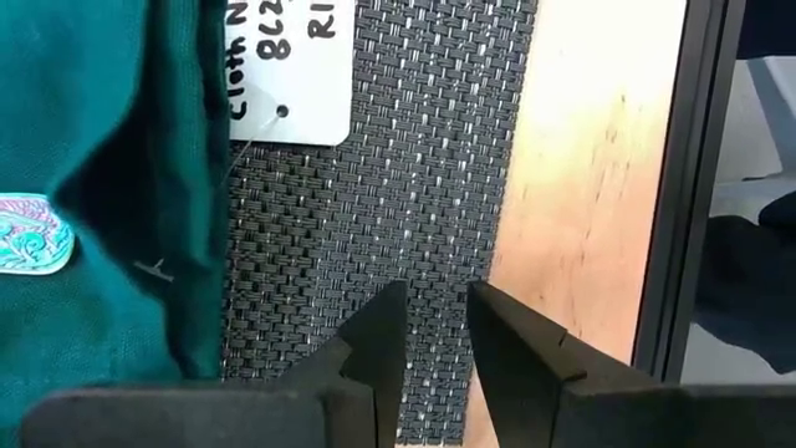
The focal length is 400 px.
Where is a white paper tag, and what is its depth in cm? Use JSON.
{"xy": [289, 69], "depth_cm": 10.3}
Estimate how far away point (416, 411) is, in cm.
12.4
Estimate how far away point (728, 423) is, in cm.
3.6
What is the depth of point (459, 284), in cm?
12.1
